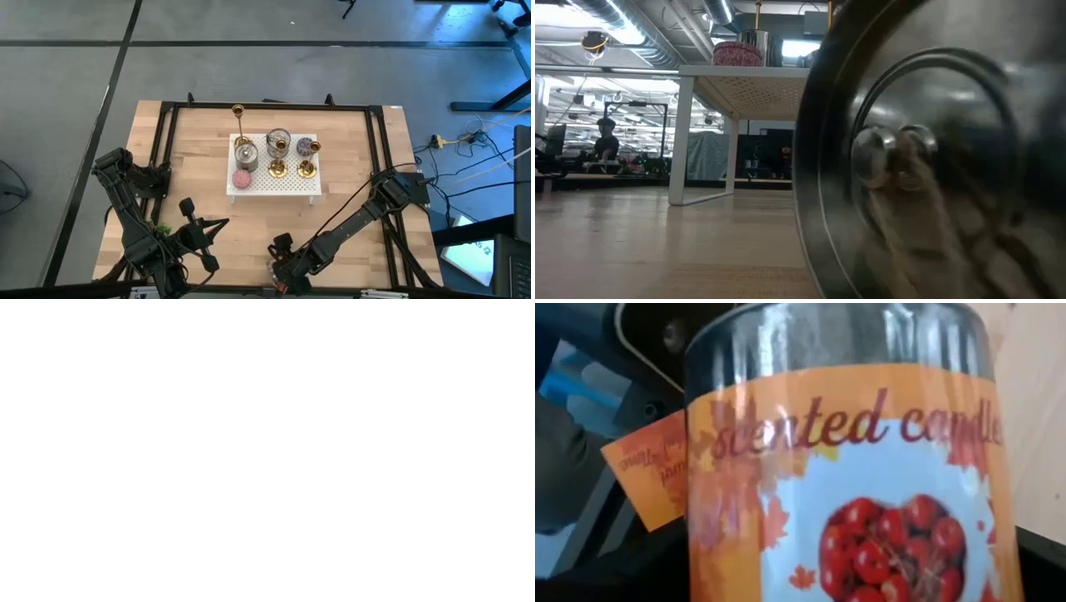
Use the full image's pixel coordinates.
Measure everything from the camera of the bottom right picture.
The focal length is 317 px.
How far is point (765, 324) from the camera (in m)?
0.063
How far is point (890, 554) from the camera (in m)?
0.056
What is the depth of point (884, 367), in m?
0.060
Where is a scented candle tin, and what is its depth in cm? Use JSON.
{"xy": [849, 471], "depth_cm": 5.8}
